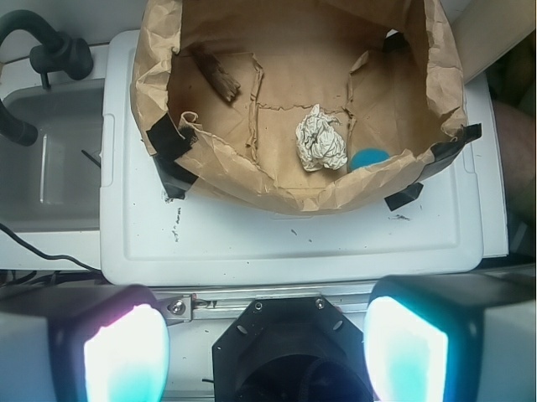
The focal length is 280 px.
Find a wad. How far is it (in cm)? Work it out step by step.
Location: (319, 139)
Endpoints: (317, 104), (323, 166)
Size in the image = sqrt((323 - 317)^2 + (166 - 104)^2) = 62 px
Real size ≈ 6.0 cm
Distance = focal length * real size / size in the image = 280 * 6.0 / 62 = 27.1 cm
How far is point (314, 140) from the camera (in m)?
0.27
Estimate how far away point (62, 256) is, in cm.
31.1
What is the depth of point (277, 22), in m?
0.29
